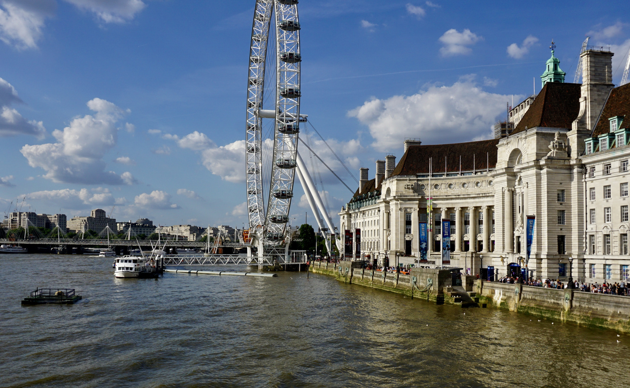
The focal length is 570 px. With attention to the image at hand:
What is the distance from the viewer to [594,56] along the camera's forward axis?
48428mm

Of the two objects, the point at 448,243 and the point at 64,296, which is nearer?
the point at 64,296

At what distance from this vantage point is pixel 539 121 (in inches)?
1965

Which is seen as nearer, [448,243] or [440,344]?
[440,344]

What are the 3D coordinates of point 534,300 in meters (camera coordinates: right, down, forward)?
(15.06, 7.31, 38.27)

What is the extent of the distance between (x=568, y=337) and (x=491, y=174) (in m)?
34.4

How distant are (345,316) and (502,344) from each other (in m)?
14.1

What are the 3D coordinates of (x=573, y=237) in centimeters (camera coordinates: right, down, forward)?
(2146, 361, 4610)

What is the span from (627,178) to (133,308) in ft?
127

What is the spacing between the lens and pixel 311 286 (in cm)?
6766

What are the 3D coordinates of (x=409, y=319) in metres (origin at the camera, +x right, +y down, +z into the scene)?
(6.46, 8.57, 38.54)

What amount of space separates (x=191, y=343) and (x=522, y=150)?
35.4 meters

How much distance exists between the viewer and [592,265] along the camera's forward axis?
43.8 metres

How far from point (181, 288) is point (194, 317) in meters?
24.5

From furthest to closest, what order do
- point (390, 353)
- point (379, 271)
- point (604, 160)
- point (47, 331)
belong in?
point (379, 271) > point (604, 160) > point (47, 331) > point (390, 353)

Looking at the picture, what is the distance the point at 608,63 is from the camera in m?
48.9

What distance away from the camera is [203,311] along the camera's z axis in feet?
146

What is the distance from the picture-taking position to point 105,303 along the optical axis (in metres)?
48.1

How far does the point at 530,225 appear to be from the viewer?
1880 inches

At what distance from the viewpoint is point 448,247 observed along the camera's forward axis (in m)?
56.7

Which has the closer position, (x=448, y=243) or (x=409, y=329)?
(x=409, y=329)

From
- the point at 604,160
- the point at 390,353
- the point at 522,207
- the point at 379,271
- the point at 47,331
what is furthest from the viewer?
the point at 379,271

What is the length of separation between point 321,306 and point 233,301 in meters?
9.38
